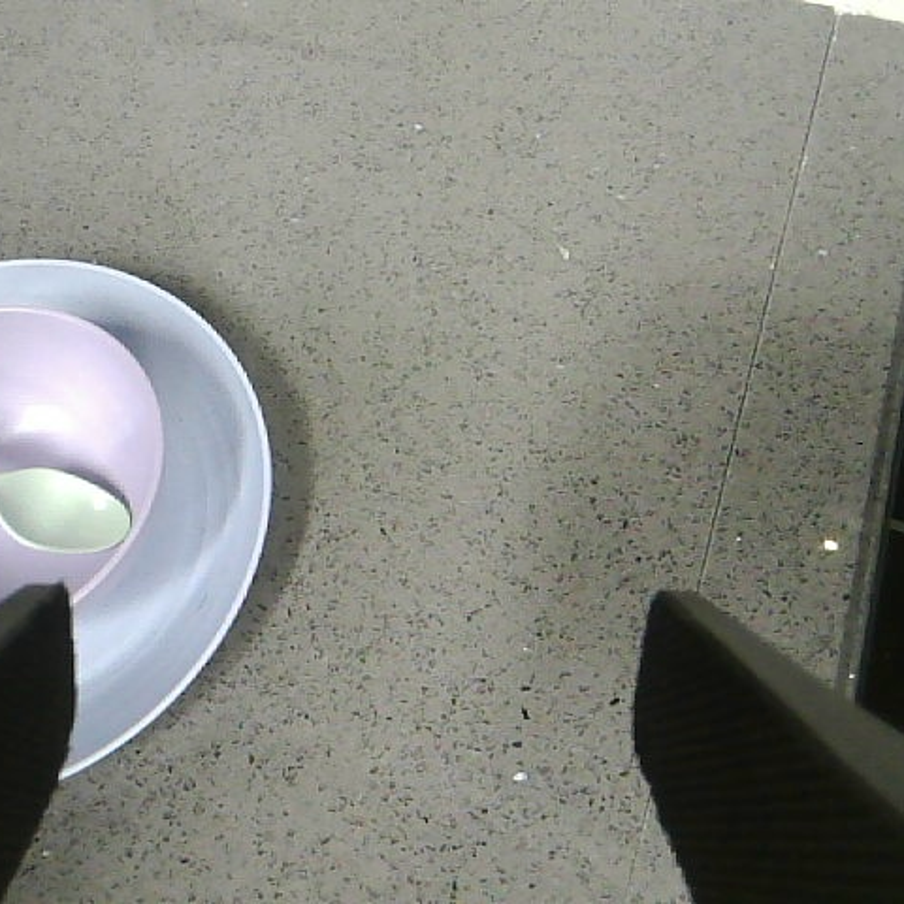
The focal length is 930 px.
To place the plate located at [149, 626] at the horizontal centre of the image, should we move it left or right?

right

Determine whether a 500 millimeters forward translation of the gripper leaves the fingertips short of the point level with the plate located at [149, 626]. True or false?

false

